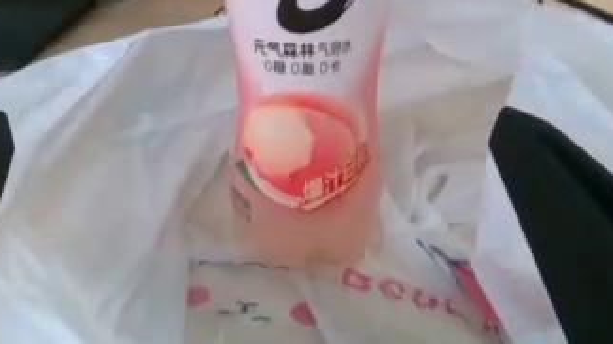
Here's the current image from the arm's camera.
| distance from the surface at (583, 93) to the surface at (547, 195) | 189 millimeters |
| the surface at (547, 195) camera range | 108 millimeters |
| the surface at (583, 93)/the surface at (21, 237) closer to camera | the surface at (21, 237) |
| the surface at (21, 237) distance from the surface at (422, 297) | 166 millimeters |
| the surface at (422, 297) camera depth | 272 millimeters |
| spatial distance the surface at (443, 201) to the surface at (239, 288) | 109 millimeters |
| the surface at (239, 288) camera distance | 271 millimeters |
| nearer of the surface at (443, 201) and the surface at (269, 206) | the surface at (269, 206) |
